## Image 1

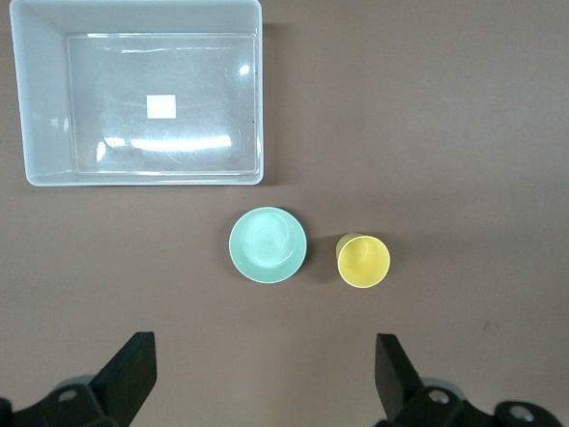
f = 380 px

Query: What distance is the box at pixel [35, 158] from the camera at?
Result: Approximately 51.6 centimeters.
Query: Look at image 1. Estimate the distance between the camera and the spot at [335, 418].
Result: 66.1 centimeters, roughly.
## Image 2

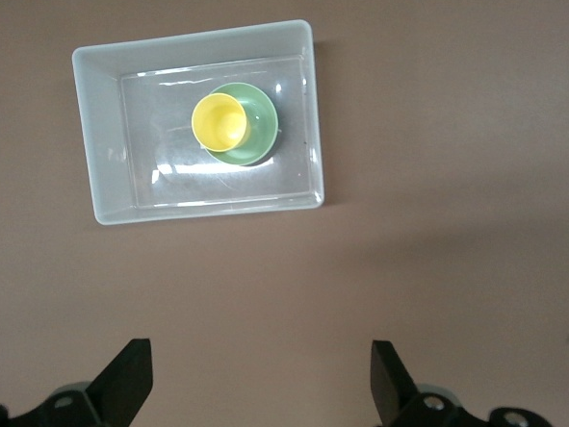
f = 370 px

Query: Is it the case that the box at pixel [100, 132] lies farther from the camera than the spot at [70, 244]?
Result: Nope.
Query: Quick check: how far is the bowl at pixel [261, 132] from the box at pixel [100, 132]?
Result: Straight line: 23.6 centimeters.
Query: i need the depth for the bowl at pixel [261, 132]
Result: Approximately 54.4 centimeters.
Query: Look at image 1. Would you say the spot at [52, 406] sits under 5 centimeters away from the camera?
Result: Nope.
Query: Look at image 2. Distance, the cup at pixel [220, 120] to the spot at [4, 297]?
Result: About 50.5 centimeters, straight-line.
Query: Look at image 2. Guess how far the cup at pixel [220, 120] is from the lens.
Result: I'd say 52.1 centimeters.
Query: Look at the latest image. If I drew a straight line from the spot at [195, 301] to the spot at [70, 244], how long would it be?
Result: They're about 23.5 centimeters apart.
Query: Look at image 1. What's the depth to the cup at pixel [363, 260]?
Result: Looks like 60.7 centimeters.
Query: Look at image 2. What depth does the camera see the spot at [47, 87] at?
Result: 60.7 centimeters from the camera.
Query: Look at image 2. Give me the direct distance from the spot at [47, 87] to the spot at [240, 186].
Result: Best guess: 35.3 centimeters.
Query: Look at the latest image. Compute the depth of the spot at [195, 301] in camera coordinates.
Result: It's roughly 62.6 centimeters from the lens.
